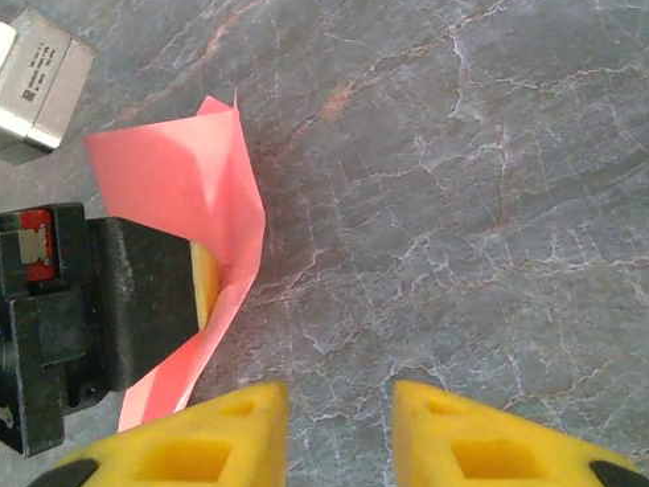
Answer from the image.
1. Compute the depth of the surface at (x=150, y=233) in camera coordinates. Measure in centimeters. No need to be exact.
Somewhere near 18 cm.
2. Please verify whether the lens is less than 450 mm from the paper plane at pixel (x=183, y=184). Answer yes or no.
yes
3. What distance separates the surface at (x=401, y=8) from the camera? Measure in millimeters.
234 mm from the camera.
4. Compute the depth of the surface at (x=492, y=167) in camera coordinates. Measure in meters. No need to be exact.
Depth: 0.19 m.
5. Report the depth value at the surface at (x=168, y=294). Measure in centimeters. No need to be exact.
It's roughly 19 cm from the lens.
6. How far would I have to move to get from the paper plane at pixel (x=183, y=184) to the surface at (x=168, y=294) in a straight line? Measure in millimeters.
roughly 70 mm
